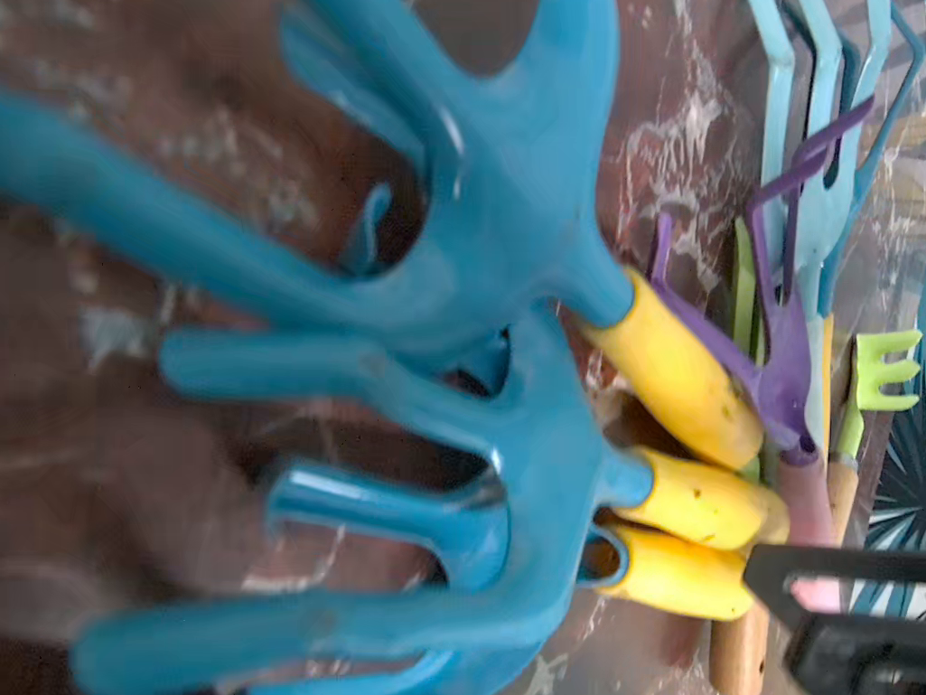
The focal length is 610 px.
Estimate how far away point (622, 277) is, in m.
0.129
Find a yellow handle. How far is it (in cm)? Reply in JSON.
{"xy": [659, 356], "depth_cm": 14.7}
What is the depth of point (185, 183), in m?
0.079
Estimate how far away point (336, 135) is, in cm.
9.4
